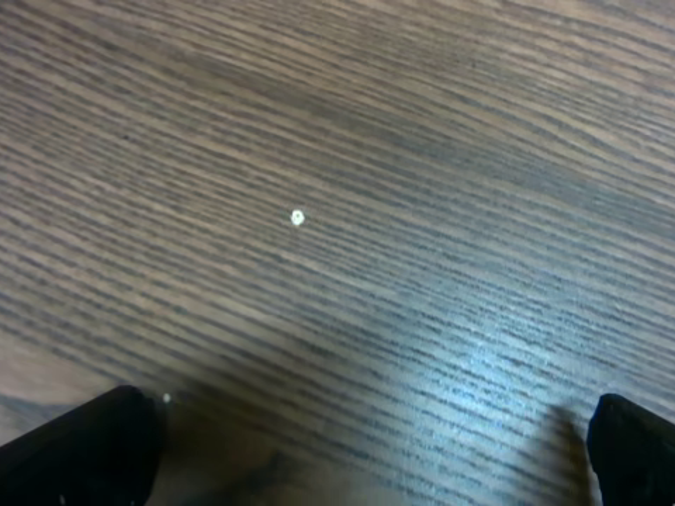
3D dist pixel (658, 54) to pixel (227, 302) (cm)	15.1
3D dist pixel (460, 325) to pixel (341, 218) (cm)	4.0
3D dist pixel (183, 349) to pixel (41, 151) (cm)	6.9
pixel (341, 218) camera distance (cm)	11.8
